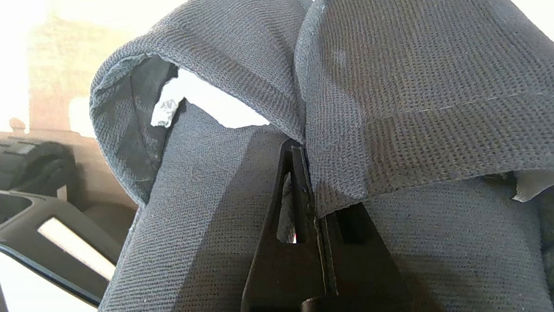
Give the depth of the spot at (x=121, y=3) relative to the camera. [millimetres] 401 millimetres
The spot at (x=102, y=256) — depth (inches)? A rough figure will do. 12 inches
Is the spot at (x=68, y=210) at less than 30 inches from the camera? Yes
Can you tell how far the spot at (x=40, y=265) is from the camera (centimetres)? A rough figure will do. 26 centimetres
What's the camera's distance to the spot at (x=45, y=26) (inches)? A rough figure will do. 16 inches
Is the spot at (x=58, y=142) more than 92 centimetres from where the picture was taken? No
